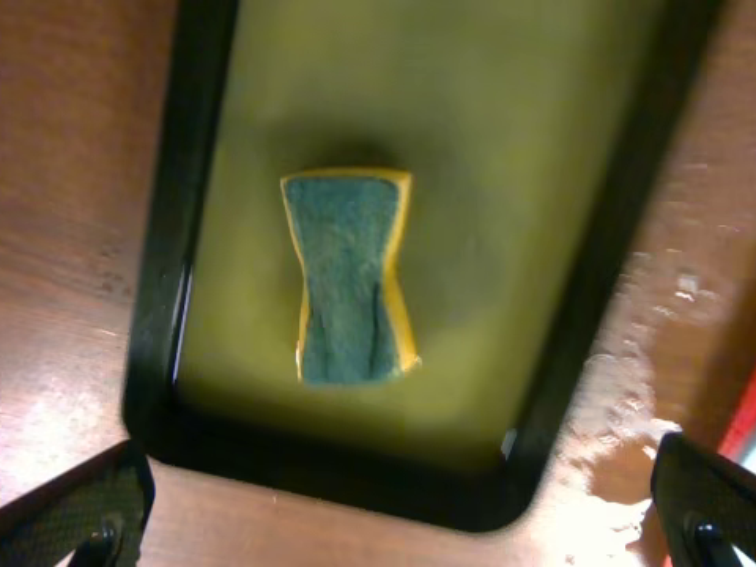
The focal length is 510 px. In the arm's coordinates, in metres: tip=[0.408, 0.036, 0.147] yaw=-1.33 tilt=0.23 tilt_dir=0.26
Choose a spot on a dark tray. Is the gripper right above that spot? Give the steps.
Dark tray: at (276, 459)
Going straight down, the gripper lands at: (405, 283)
Offset right in the picture ≈ -0.064 m
Offset up in the picture ≈ -0.087 m
Picture right, in the arm's axes = (cos(yaw), sin(yaw)) = (cos(-1.33), sin(-1.33)) = (0.238, -0.971)
Picture up, in the arm's axes = (-sin(yaw), cos(yaw)) = (0.971, 0.238)
Move = offset right × picture right + offset up × picture up = -0.064 × (0.238, -0.971) + (-0.087) × (0.971, 0.238) = (-0.100, 0.041) m
Target = tip + move = (0.408, 0.036) + (-0.100, 0.041) = (0.308, 0.077) m
Length of the move = √((-0.100)² + 0.041²) = 0.108 m
Lined up (within 0.02 m)? 0.108 ≥ 0.02, so no
